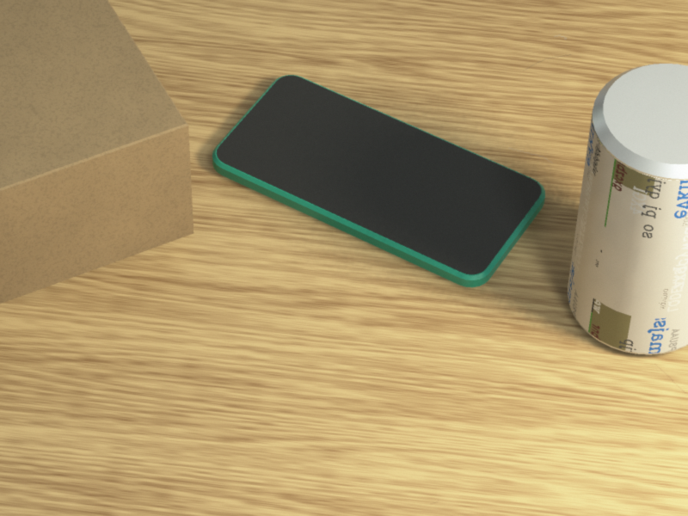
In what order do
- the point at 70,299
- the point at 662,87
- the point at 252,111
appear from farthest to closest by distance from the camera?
the point at 252,111
the point at 70,299
the point at 662,87

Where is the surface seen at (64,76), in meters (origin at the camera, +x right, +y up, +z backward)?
(-0.124, 0.080, -1.035)

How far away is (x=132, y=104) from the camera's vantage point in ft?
3.36

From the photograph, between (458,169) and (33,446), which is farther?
(458,169)

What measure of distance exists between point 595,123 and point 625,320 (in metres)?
0.10

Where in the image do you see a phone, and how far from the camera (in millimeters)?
(380, 180), 1085 millimeters

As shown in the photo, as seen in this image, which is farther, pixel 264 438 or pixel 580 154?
pixel 580 154

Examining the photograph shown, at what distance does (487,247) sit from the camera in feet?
3.48

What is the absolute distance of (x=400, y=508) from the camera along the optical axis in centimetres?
97.5

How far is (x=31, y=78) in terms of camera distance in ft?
3.39

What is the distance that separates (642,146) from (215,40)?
0.29 m

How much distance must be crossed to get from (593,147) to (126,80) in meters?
0.21

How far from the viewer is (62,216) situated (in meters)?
1.02

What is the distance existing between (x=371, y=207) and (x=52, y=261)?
0.488ft

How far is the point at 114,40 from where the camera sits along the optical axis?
1.05 meters

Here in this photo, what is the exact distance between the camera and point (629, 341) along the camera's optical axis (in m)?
1.02

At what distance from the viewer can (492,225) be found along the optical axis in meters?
1.07

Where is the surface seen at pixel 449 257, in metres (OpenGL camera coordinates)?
(0.048, 0.000, -1.055)
